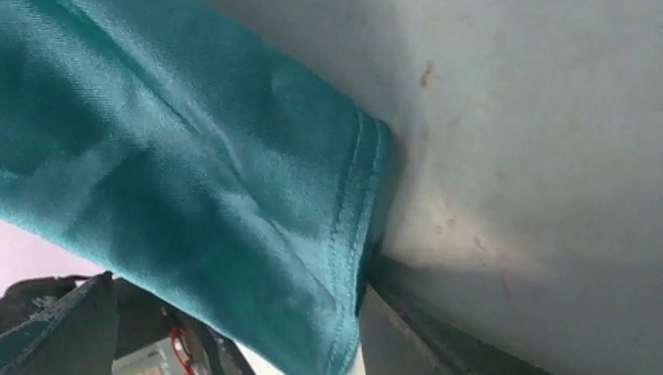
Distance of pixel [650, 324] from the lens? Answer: approx. 3 inches
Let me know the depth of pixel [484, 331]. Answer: approx. 5 inches
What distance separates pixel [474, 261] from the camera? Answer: approx. 5 inches
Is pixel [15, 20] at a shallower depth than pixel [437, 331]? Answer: no
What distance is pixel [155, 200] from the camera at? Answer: approx. 6 inches
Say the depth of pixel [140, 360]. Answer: approx. 32 inches
